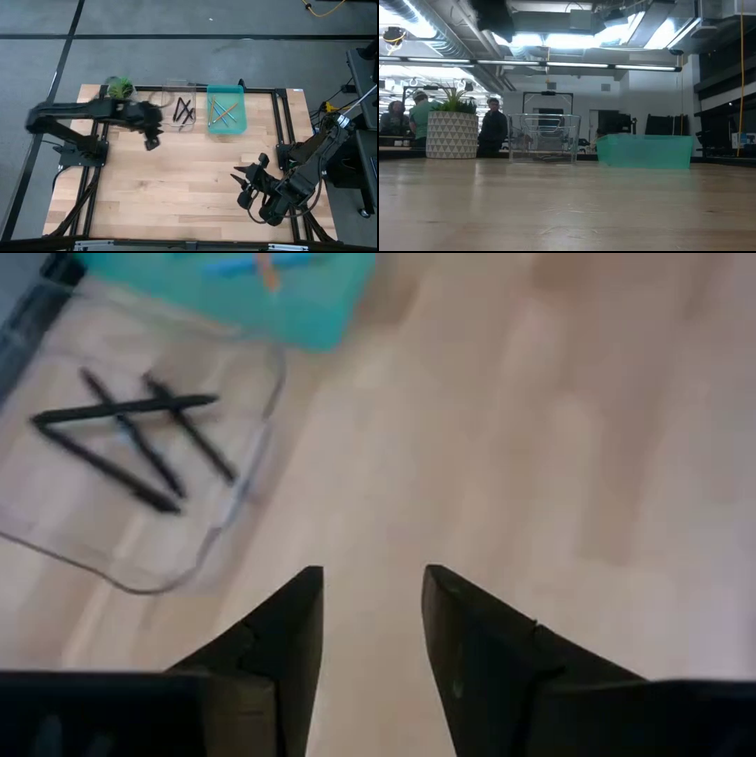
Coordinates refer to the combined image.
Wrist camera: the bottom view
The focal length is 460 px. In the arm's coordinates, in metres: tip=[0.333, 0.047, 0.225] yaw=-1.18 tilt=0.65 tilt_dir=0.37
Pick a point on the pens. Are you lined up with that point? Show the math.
Pens: pixel (135, 430)
Spot straight below the gripper: (344, 630)
Error right in the image ≈ -0.163 m
Error up in the image ≈ 0.148 m
Image right, in the arm's axes = (cos(yaw), sin(yaw)) = (cos(-1.18), sin(-1.18)) = (0.381, -0.925)
Image up, in the arm's axes = (-sin(yaw), cos(yaw)) = (0.925, 0.381)
Move = error right × image right + error up × image up = -0.163 × (0.381, -0.925) + 0.148 × (0.925, 0.381) = (0.075, 0.207) m
New position = tip + move = (0.333, 0.047) + (0.075, 0.207) = (0.408, 0.254) m
Distance to move = √(0.075² + 0.207²) = 0.220 m
Lined up (within 0.02 m)? 0.220 ≥ 0.02, so no
